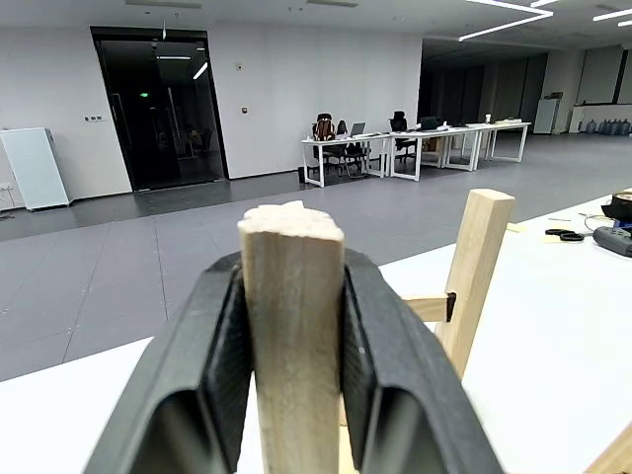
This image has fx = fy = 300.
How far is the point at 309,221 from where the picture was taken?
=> 7.3 centimeters
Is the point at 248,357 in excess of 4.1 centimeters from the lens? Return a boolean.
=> True
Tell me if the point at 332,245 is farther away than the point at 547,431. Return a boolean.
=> False
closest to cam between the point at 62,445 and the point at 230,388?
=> The point at 230,388
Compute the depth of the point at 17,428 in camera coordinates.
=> 33.7 centimeters
